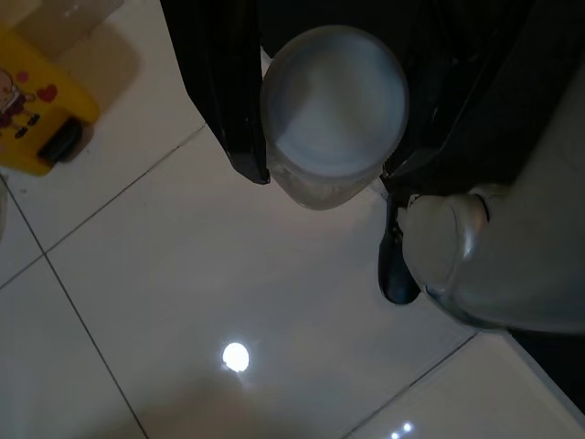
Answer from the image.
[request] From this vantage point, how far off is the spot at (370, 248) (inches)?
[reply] Roughly 23.6in
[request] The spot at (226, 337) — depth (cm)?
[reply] Roughly 60.5cm
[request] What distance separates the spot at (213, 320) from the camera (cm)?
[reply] Roughly 61.0cm
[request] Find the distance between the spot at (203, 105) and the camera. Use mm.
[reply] Roughly 76mm
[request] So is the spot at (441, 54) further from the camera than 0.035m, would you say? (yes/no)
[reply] Yes
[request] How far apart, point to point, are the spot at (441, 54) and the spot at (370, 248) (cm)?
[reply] Roughly 54.2cm
